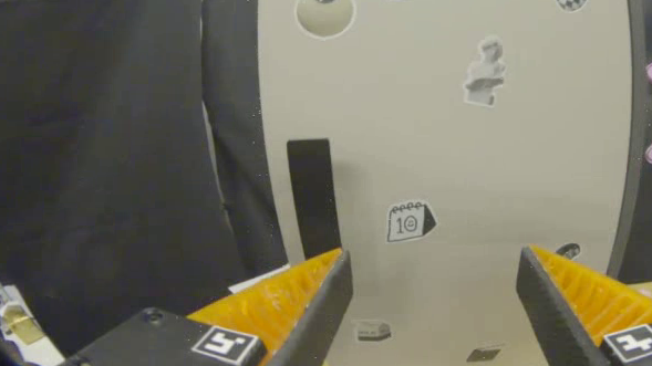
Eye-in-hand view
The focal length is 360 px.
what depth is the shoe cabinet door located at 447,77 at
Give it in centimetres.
about 25.5 cm
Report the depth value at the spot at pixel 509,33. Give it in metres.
about 0.240 m
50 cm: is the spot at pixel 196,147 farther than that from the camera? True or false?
true
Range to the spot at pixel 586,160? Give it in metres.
about 0.278 m
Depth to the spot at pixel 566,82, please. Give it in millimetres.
about 252 mm
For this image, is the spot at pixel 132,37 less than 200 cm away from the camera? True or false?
true
